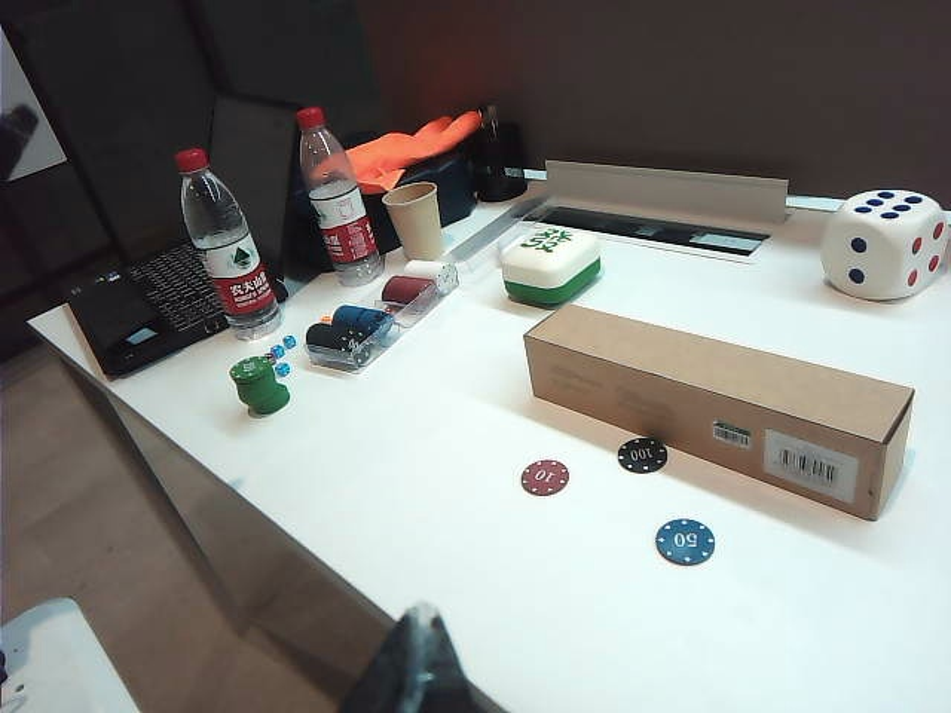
[request] fingertips—the long brown cardboard box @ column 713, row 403 distance (metres)? No need to be exact.
[reply] 0.43 meters.
